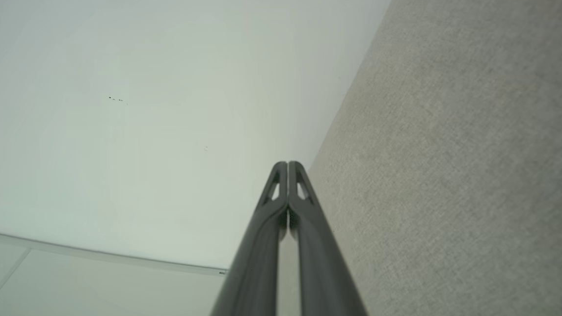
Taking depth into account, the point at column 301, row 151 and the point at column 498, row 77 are 56.6 cm apart.
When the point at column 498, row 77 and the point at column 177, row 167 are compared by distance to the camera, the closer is the point at column 498, row 77.
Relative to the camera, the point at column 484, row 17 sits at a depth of 15.9 cm.
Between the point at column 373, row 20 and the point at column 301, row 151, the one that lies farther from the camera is the point at column 301, row 151.
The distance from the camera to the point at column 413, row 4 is 24.9 cm.
